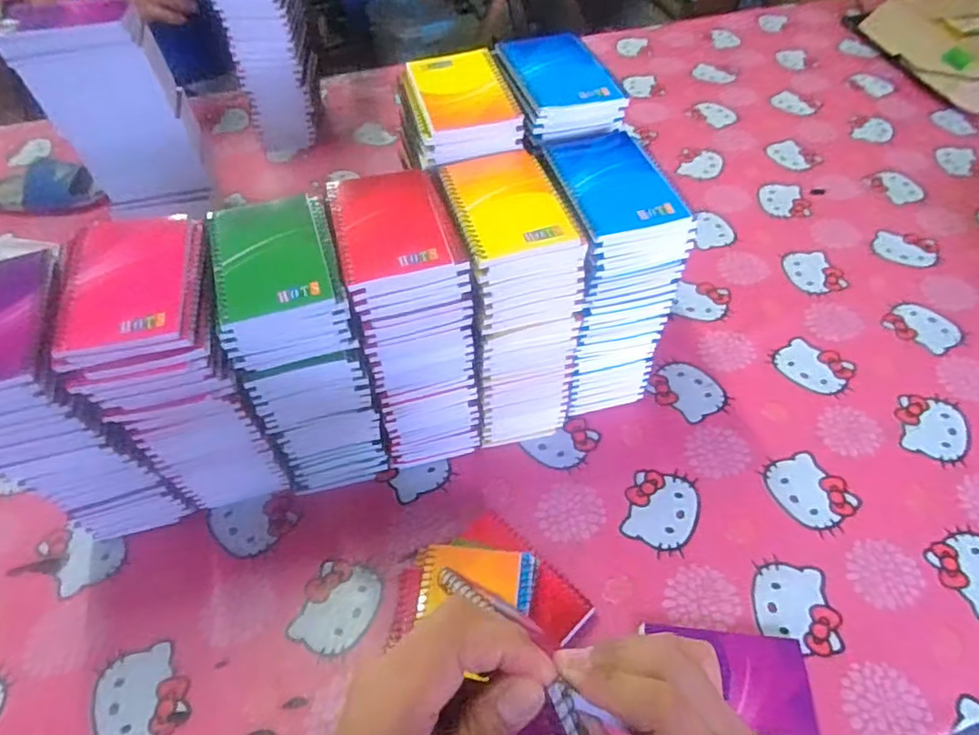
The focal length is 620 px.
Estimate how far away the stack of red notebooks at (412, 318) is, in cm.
58.2
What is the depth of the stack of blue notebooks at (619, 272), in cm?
61.5
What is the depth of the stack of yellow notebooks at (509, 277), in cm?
59.4
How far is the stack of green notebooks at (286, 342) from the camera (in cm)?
56.0
